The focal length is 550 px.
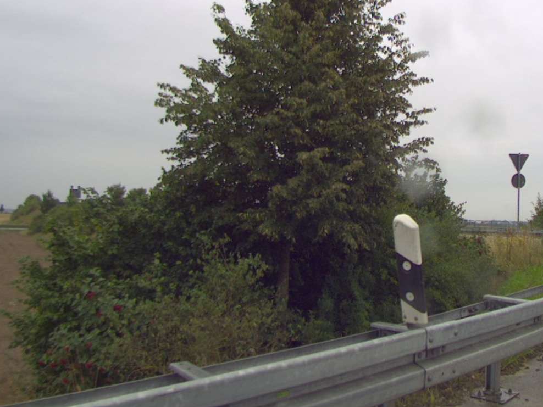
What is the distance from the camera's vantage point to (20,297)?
34.1ft

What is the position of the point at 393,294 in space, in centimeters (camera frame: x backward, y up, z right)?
(-1063, -172, 243)

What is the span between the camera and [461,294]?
10492 millimetres

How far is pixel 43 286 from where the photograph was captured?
9.15 m

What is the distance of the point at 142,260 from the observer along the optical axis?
381 inches

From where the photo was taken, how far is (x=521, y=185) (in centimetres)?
2114

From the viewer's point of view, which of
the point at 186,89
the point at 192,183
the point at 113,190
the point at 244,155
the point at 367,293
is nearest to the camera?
the point at 244,155

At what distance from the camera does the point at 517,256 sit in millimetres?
14931

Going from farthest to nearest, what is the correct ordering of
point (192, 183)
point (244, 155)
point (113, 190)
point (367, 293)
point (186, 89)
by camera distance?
point (113, 190)
point (367, 293)
point (192, 183)
point (186, 89)
point (244, 155)

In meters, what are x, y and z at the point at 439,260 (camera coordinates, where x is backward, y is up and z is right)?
(-10.42, -1.06, 3.29)

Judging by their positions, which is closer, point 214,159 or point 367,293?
point 214,159

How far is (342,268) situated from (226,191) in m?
2.54

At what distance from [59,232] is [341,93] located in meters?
5.18

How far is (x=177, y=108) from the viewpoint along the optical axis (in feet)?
27.0

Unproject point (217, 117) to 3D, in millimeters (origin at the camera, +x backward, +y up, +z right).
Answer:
(-8695, 1308, -834)

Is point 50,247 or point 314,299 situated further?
point 314,299

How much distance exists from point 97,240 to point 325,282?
3.94 m

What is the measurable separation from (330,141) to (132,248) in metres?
5.31

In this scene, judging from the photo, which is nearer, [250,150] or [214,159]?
[250,150]

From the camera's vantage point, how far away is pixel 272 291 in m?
8.05

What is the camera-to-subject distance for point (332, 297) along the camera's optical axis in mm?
9535

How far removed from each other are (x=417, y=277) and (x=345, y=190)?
2.74 meters

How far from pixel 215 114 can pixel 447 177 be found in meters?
9.02
